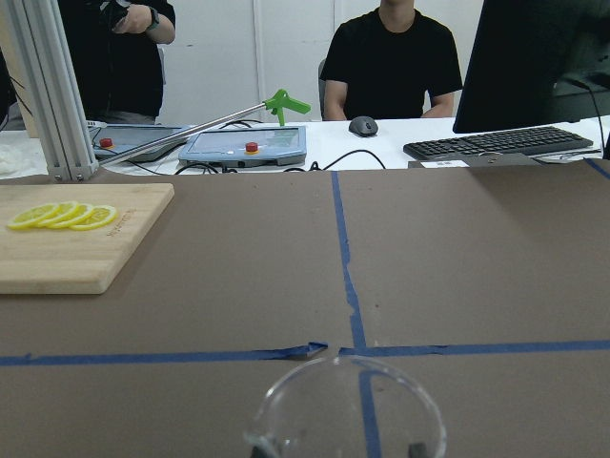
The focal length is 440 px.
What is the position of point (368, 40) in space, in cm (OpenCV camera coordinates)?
(22.7, -68.2, 160.9)

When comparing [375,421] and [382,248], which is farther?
[382,248]

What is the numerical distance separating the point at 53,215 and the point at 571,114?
848mm

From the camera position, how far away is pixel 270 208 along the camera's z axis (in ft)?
1.912

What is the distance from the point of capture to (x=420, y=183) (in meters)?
0.642

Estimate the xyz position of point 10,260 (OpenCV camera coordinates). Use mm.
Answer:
(-304, 33, 451)

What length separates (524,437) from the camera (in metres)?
0.279

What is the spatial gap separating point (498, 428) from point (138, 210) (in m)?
0.448

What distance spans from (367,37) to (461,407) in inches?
60.88

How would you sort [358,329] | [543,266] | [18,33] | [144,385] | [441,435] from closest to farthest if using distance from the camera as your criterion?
[441,435]
[144,385]
[358,329]
[543,266]
[18,33]

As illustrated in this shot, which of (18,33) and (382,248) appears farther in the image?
(18,33)

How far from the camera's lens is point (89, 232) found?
498 mm

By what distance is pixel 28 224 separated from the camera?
50.3 cm

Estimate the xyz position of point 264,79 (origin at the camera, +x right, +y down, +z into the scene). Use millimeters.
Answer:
(-233, -826, 2464)

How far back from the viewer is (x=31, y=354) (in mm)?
354

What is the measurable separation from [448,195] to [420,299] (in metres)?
0.246

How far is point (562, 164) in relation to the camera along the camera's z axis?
69.4cm

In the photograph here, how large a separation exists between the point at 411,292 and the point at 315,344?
0.376 feet

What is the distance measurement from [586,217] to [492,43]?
0.298m

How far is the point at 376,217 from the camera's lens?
0.554m

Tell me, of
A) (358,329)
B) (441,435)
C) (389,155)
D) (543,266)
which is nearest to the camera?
(441,435)

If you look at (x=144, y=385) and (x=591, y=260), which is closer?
(x=144, y=385)

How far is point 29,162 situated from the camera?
105.9 cm
